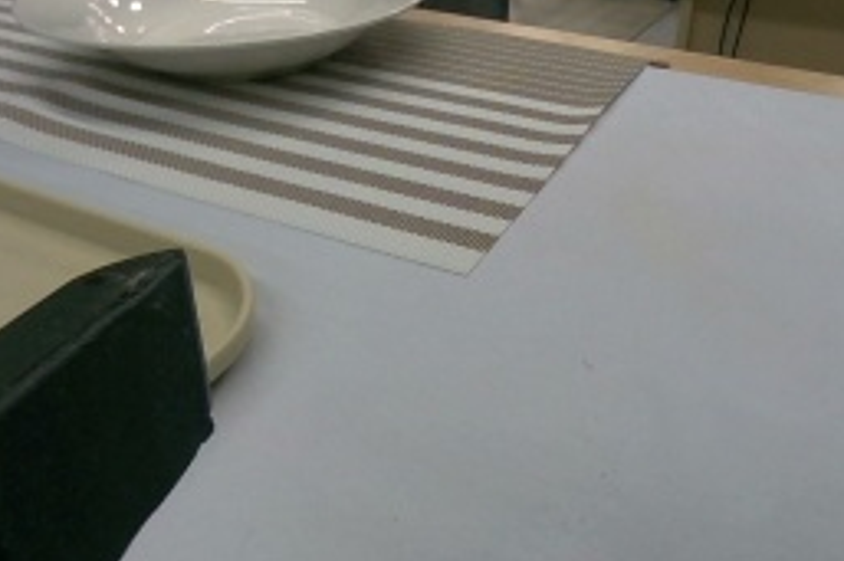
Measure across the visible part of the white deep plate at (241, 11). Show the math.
Actual span ≈ 18.9 cm
Edges: (21, 23), (418, 0)
Span in pixels = √((418 - 21)² + (23 - 0)²) = 398 px
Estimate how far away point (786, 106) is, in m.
0.354
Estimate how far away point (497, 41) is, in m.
0.433
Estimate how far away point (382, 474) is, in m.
0.169
